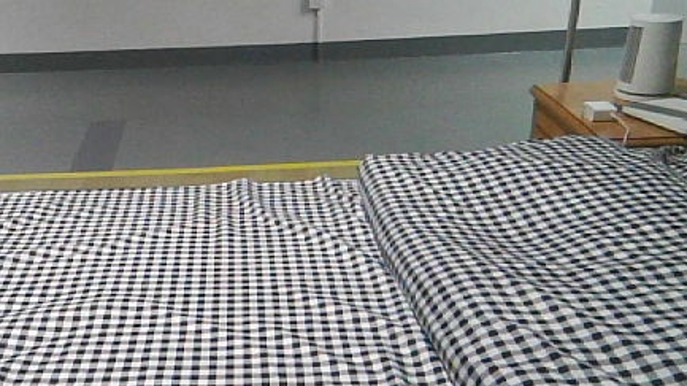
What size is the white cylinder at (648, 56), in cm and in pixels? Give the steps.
Actual size ≈ 17.3 cm
Edge pixels: (644, 94), (654, 15)
Size in pixels = √((654 - 644)² + (94 - 15)²) = 80 px
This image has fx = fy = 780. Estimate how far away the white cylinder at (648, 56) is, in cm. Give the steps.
Depth = focal length × actual size / size in pixels = 780 × 17.3 / 80 = 168.7 cm
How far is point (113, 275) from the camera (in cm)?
114.9
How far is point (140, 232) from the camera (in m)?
1.285
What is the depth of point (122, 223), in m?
1.321
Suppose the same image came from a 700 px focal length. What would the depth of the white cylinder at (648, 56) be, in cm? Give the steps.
Depth = focal length × actual size / size in pixels = 700 × 17.3 / 80 = 151.4 cm
